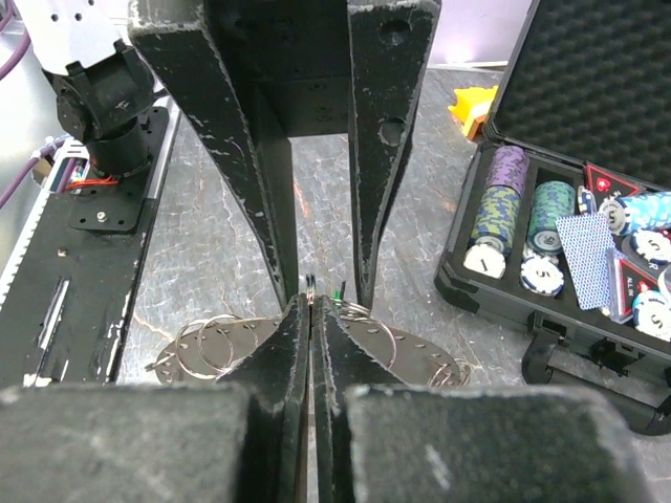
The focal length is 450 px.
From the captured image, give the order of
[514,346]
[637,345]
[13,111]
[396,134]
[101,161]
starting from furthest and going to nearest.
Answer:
[13,111] > [101,161] > [514,346] > [637,345] > [396,134]

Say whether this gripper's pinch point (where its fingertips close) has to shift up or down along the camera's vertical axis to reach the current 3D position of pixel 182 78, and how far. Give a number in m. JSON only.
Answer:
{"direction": "up", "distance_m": 0.064}

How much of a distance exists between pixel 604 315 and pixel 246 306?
33.1 cm

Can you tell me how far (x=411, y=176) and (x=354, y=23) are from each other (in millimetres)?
460

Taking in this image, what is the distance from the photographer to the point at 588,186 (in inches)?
19.46

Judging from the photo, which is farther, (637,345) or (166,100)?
(166,100)

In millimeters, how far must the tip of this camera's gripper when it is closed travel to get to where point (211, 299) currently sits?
313

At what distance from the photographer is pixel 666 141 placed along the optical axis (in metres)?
0.523

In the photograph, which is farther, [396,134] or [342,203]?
[342,203]

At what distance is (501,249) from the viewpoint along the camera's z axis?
436 millimetres

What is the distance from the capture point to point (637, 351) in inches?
15.33

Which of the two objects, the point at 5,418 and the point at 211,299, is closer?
the point at 5,418

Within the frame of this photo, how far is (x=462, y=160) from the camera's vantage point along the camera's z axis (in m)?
0.582

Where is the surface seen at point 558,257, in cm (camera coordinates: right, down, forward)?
(22.0, 0.6, 45.7)

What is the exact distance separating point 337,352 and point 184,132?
53.5cm

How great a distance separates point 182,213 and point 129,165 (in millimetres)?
79

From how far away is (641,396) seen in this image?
0.419m

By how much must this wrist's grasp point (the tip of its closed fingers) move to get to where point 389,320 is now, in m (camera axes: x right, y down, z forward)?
(0.060, 0.050, 0.297)

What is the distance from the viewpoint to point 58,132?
543mm

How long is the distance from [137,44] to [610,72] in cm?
57.2

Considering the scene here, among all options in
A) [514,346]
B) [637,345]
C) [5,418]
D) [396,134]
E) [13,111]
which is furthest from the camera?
[13,111]

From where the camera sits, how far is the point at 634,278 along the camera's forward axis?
1.403ft

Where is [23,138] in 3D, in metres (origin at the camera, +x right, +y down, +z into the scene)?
(-0.379, -0.137, 0.531)

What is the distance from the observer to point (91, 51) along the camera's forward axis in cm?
38.2

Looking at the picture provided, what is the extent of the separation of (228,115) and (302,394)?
0.093 meters

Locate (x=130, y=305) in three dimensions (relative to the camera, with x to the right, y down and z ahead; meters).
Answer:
(-0.197, 0.052, 0.427)

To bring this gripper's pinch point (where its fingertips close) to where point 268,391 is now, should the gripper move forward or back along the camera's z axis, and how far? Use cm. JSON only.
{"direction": "back", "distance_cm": 7.6}
